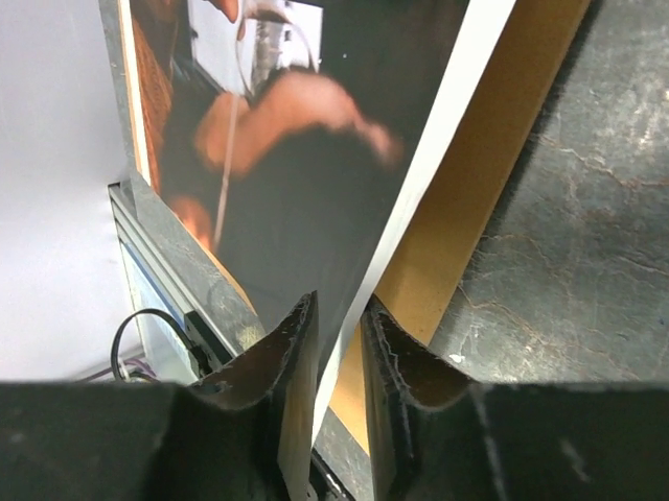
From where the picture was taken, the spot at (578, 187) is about 111 mm away.
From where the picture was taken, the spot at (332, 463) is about 285 mm away.
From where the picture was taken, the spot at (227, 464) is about 44 mm away.
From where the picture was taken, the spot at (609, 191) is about 106 mm away.
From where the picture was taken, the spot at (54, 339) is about 598 mm away.
